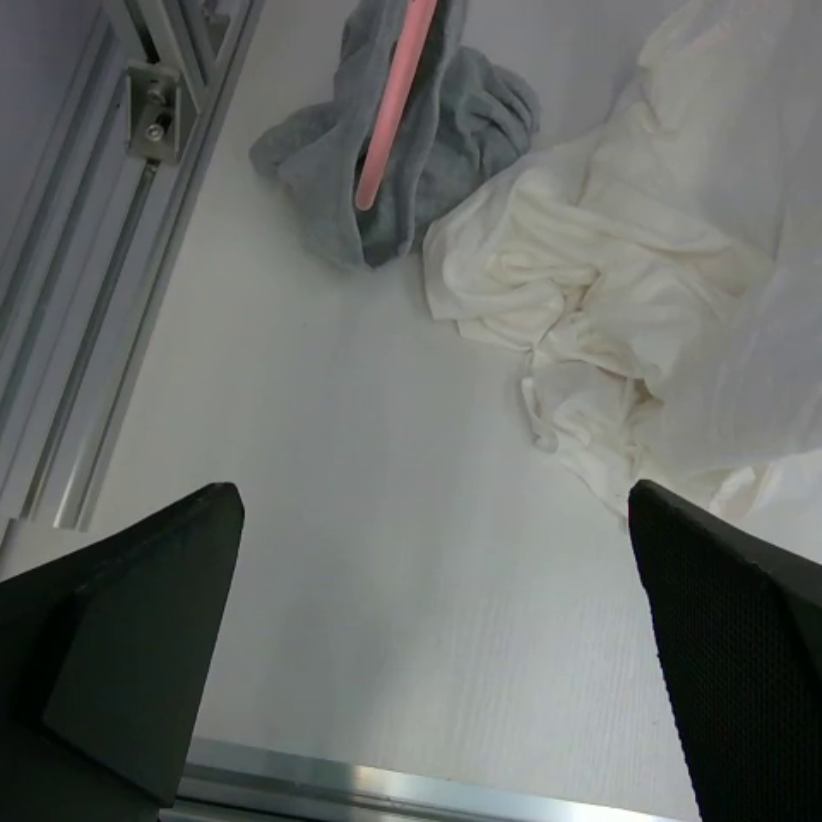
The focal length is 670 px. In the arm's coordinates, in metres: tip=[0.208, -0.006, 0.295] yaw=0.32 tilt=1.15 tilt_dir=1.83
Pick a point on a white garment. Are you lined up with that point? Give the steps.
White garment: pixel (612, 252)
Spot straight below the gripper: (380, 564)
Gap right in the image ≈ 0.146 m
Gap up in the image ≈ 0.196 m
Image right, in the arm's axes = (cos(yaw), sin(yaw)) = (cos(0.32), sin(0.32)) = (0.949, 0.315)
Image up, in the arm's axes = (-sin(yaw), cos(yaw)) = (-0.315, 0.949)
Move = gap right × image right + gap up × image up = 0.146 × (0.949, 0.315) + 0.196 × (-0.315, 0.949) = (0.077, 0.232) m
New position = tip + move = (0.208, -0.006) + (0.077, 0.232) = (0.285, 0.226) m
Length of the move = √(0.077² + 0.232²) = 0.244 m
Lined up (within 0.02 m)? 0.244 ≥ 0.02, so no
